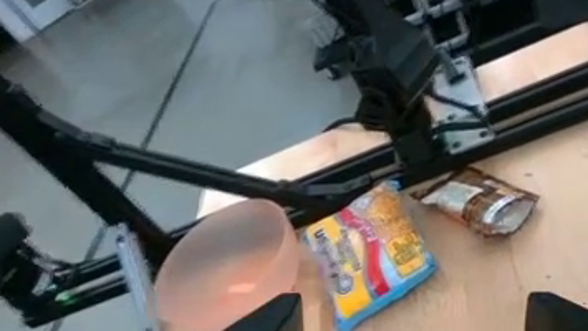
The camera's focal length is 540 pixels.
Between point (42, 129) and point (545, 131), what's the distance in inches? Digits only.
21
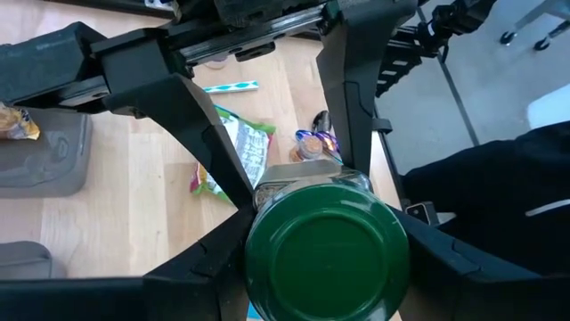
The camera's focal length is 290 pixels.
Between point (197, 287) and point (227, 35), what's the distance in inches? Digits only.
4
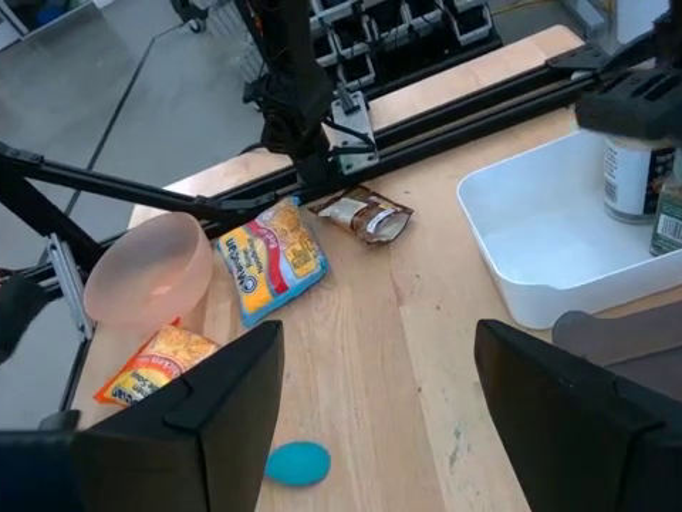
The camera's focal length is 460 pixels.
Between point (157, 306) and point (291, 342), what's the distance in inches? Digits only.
7
